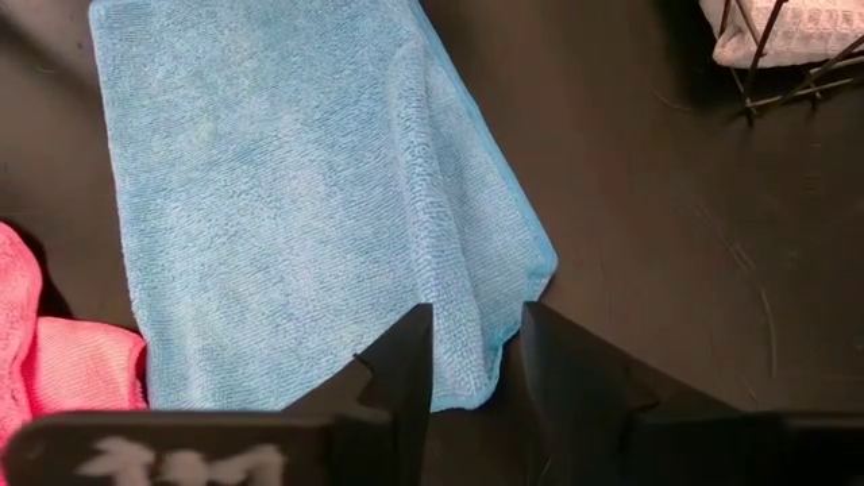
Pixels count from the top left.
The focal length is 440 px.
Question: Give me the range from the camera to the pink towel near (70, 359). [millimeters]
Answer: 208

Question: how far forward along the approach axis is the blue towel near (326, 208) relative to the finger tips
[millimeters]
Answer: 104

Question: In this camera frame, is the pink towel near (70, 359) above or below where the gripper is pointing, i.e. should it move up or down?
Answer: down

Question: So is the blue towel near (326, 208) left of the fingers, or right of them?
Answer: left

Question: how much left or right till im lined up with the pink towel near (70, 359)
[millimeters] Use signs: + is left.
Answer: 184

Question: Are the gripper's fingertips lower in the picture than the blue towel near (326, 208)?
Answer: yes

